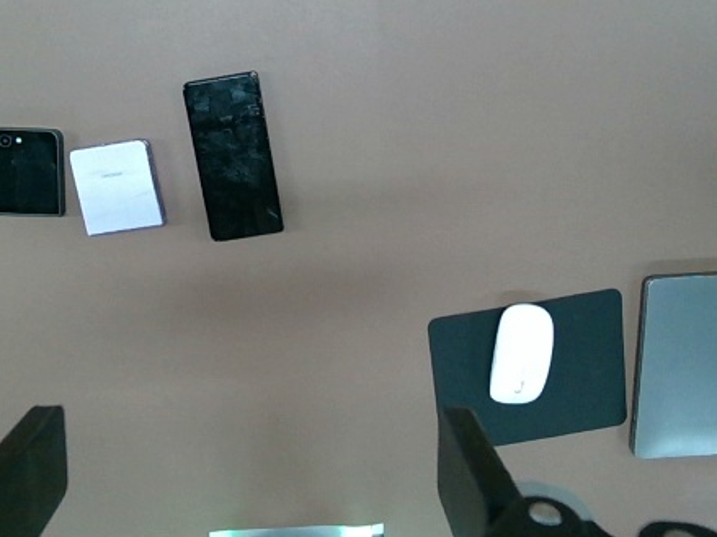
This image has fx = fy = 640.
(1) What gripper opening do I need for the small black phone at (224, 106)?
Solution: About 6.8 cm, judging by the image.
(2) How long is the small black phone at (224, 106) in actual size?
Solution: It measures roughly 15.3 cm.
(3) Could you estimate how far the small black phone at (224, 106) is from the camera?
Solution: About 59.1 cm.
